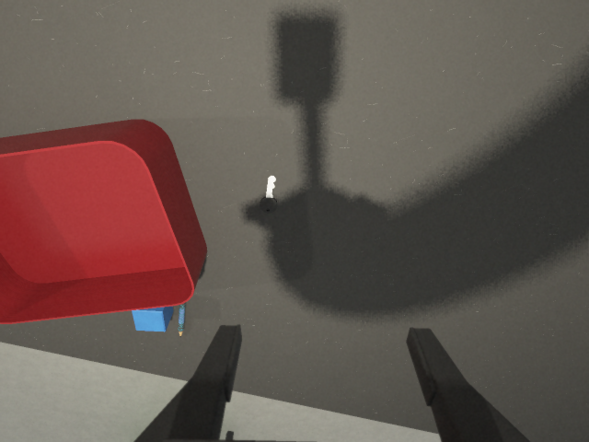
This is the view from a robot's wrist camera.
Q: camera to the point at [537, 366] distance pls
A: About 58.3 cm
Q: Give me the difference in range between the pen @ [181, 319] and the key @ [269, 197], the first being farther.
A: About 9.8 cm
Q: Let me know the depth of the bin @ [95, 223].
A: About 40.0 cm
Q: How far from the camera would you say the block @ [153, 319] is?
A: About 43.8 cm
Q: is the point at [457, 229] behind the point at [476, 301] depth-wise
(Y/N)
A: N
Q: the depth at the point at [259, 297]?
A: About 47.7 cm
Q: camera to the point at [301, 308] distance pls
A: About 49.0 cm
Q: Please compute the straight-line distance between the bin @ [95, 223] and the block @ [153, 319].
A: About 14.6 cm
